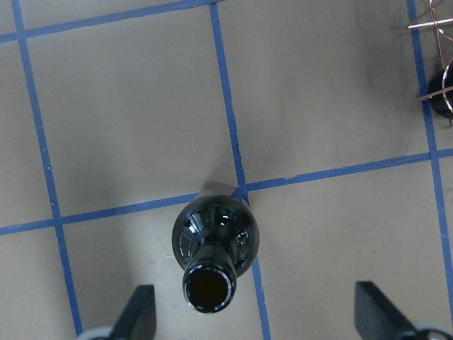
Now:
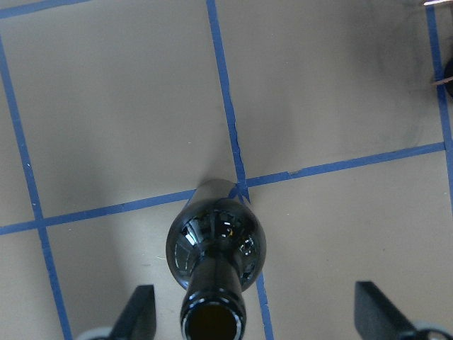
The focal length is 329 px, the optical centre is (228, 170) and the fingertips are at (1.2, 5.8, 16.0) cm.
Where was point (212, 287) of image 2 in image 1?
[209, 258]
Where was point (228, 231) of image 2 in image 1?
[226, 221]
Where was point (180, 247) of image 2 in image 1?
[184, 237]
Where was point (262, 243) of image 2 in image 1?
[255, 236]
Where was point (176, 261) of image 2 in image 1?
[181, 250]
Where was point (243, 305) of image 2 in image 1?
[234, 274]
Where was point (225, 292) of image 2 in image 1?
[219, 261]
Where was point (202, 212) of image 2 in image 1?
[203, 207]
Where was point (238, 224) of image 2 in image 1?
[235, 217]
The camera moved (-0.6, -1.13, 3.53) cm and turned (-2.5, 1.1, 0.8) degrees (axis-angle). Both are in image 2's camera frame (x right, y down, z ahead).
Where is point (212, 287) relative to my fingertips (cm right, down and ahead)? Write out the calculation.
Match in image 1: (209, 258)
Lens distortion: small
Without the rotation = (209, 258) rotated by (2.5, -1.1, -0.8) degrees = (204, 243)
Shift in y = 243 - 287 = -44 px
Pixels from centre = 243 - 170 = 73 px
Depth = (focal length * move down - pixels from centre * move ahead) / shift = (329 * (-1.13) - 73 * 3.53) / (-44) = (-371.77 - 257.69) / (-44) = -629.46 / (-44) = 14.3 cm
Right of the camera = (x - centre x) * depth / focal length = (212 - 228) * 14.3 / 329 = -0.7 cm
Down from the camera = (y - centre y) * depth / focal length = (287 - 170) * 14.3 / 329 = 5.1 cm
Offset = (right, down, depth) - fingertips = (-0.7, 5.1, 14.3) - (1.2, 5.8, 16.0) = (-1.9, -0.7, -1.7) cm
Between the fingers? yes
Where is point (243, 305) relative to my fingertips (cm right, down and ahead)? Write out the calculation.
Match in image 1: (234, 274)
Lens distortion: small
Without the rotation = (234, 274) rotated by (2.5, -1.1, -0.8) degrees = (229, 258)
Shift in y = 258 - 305 = -47 px
Pixels from centre = 258 - 170 = 88 px
Depth = (focal length * move down - pixels from centre * move ahead) / shift = (329 * (-1.13) - 88 * 3.53) / (-47) = (-371.77 - 310.64) / (-47) = -682.41 / (-47) = 14.5 cm
Right of the camera = (x - centre x) * depth / focal length = (243 - 228) * 14.5 / 329 = 0.7 cm
Down from the camera = (y - centre y) * depth / focal length = (305 - 170) * 14.5 / 329 = 5.9 cm
Offset = (right, down, depth) - fingertips = (0.7, 5.9, 14.5) - (1.2, 5.8, 16.0) = (-0.5, 0.1, -1.5) cm
Between the fingers? yes
